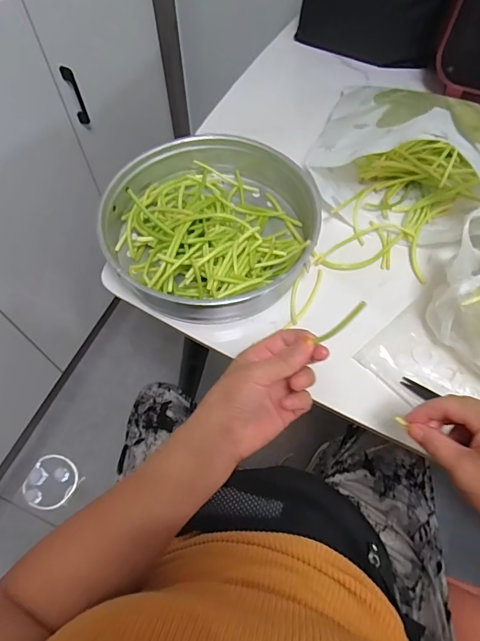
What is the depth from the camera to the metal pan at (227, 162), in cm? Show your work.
Opposite edges: (96, 225), (321, 225)
True size across the line of sight ≈ 28.4 cm
Apparent size = 321 - 96 = 225 px
Focal length ≈ 410 px
Depth = focal length × true size / apparent size = 410 × 28.4 / 225 = 51.8 cm
